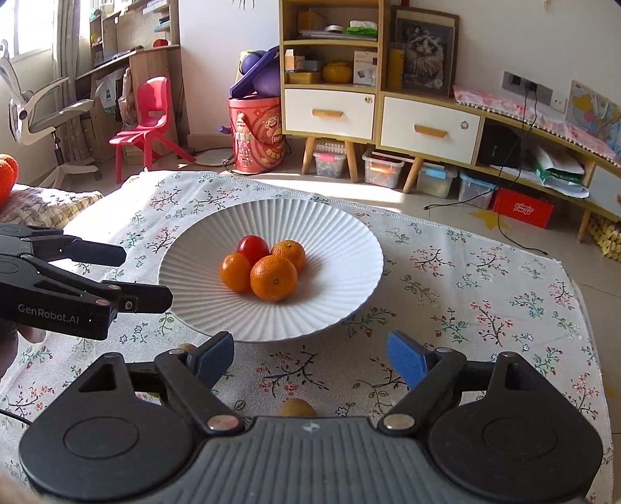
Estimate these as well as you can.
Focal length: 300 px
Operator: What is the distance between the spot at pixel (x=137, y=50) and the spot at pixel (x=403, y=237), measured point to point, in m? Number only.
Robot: 1.641
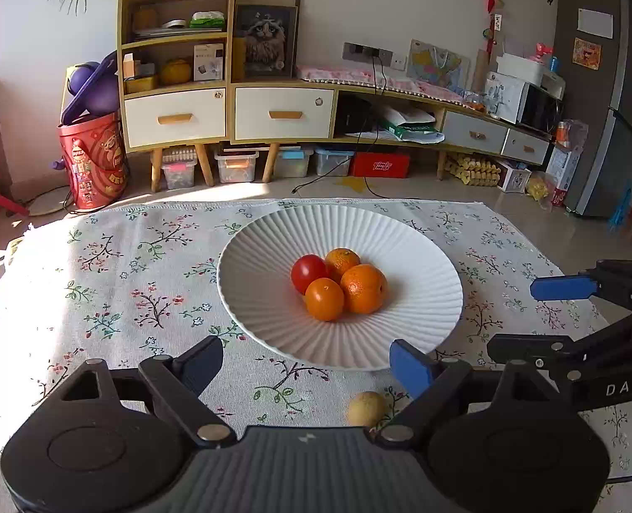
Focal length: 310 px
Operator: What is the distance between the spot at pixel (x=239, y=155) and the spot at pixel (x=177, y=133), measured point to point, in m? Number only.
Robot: 0.258
